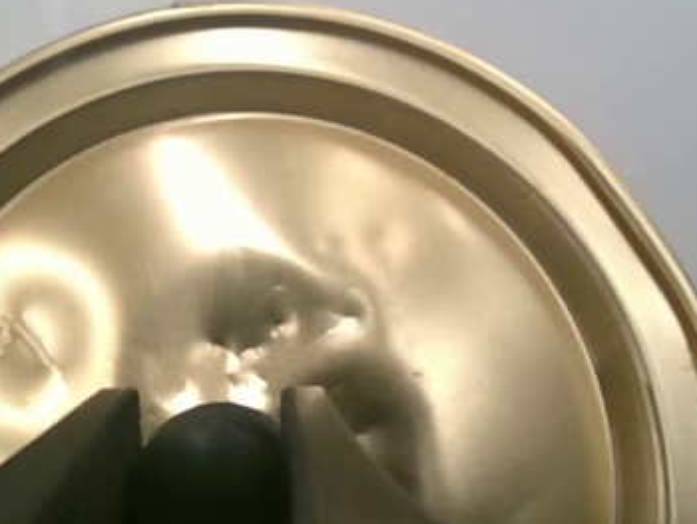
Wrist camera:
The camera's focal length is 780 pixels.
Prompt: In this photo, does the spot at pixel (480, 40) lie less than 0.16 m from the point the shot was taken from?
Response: No.

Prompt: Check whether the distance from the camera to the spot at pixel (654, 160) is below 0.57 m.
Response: Yes.

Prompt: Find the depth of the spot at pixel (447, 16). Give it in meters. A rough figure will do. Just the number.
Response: 0.35

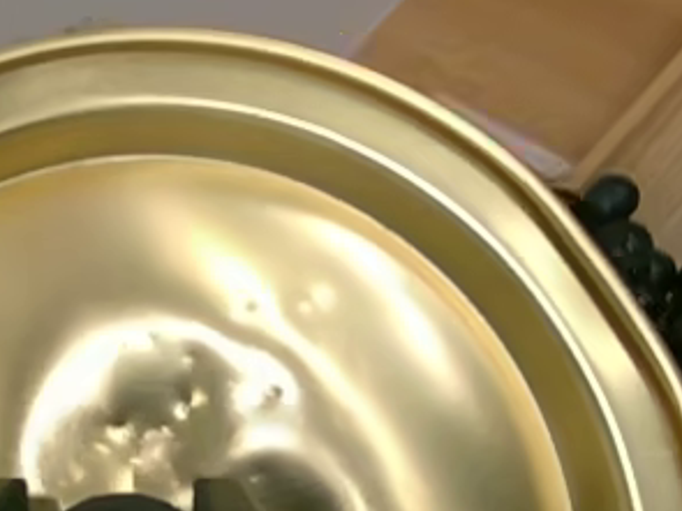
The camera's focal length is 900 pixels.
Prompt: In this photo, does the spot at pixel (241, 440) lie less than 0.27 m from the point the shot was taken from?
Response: Yes.

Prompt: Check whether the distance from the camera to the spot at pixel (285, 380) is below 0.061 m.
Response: No.

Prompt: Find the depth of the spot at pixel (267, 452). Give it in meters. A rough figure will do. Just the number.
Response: 0.14

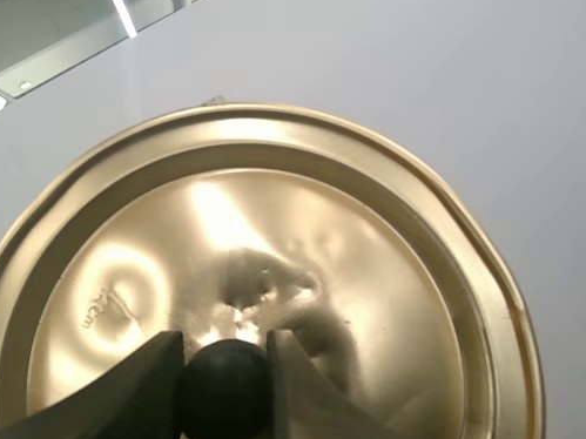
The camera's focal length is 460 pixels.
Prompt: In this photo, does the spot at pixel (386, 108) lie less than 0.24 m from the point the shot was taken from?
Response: No.

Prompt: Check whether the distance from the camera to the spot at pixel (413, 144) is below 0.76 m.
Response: Yes.

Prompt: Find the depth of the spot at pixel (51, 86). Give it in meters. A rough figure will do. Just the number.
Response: 0.34

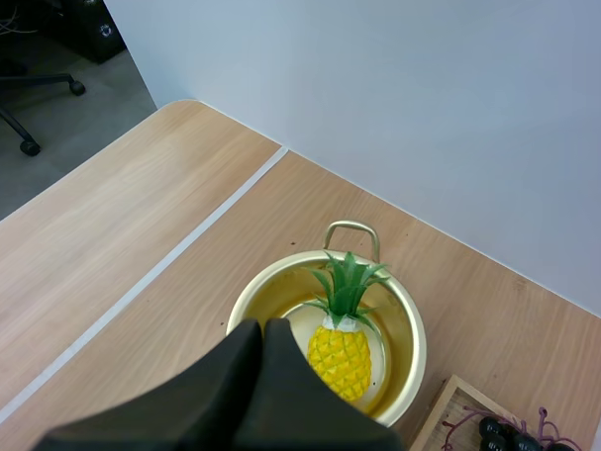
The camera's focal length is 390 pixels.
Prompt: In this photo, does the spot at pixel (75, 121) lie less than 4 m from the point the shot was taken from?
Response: Yes.

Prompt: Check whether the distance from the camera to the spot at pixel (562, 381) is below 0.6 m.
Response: Yes.

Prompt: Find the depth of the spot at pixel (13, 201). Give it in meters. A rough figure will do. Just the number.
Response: 1.49

